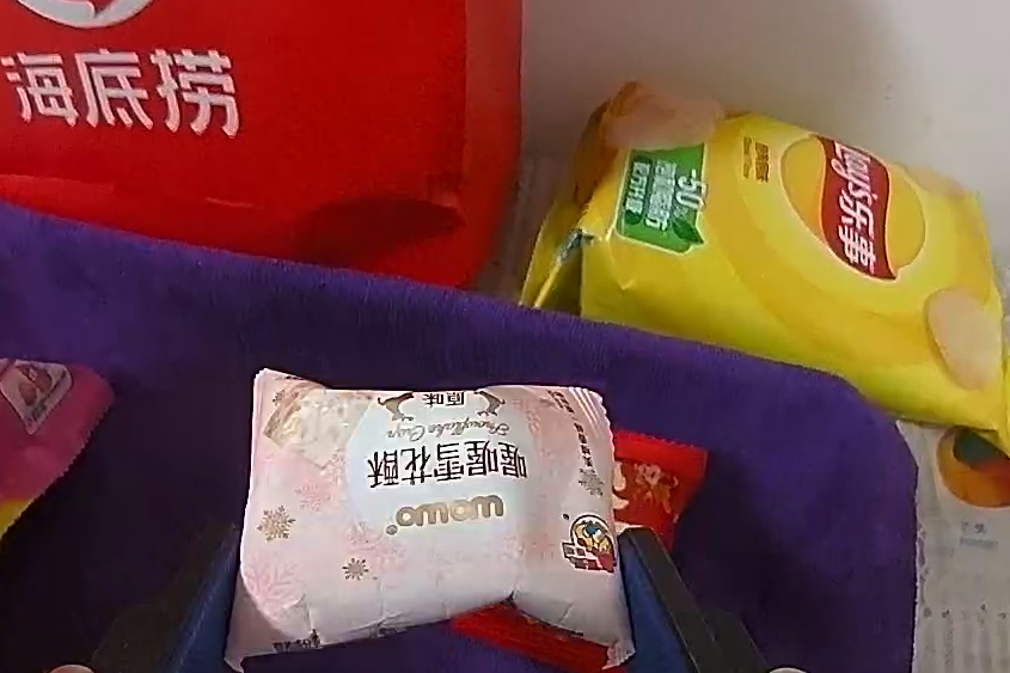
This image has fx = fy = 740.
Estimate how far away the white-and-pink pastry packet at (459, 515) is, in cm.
11.4
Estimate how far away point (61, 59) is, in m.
0.20
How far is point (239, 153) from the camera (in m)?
0.20
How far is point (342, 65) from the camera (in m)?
0.17
